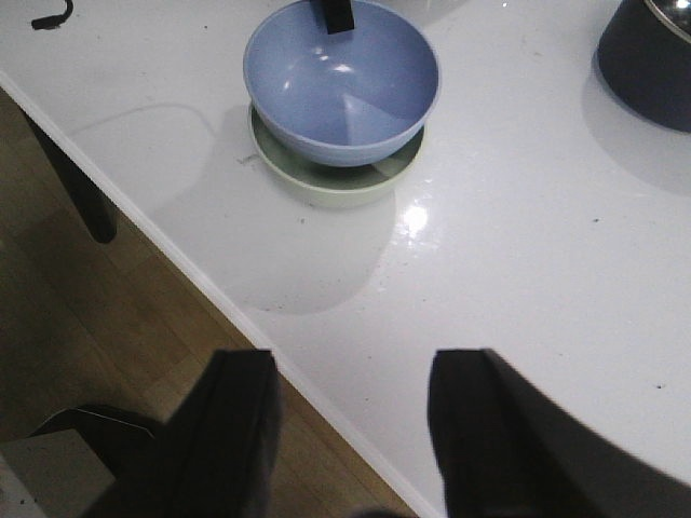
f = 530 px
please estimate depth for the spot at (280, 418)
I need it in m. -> 0.110m.
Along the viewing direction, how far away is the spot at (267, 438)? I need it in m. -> 0.095m.
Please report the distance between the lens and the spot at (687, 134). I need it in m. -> 0.502m.
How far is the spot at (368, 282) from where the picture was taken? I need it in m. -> 0.402m.
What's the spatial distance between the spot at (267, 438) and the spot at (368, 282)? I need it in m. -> 0.309m.
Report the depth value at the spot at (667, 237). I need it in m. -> 0.444m.
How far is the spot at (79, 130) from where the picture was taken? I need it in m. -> 0.445m.
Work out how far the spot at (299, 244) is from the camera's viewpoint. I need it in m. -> 0.412m.
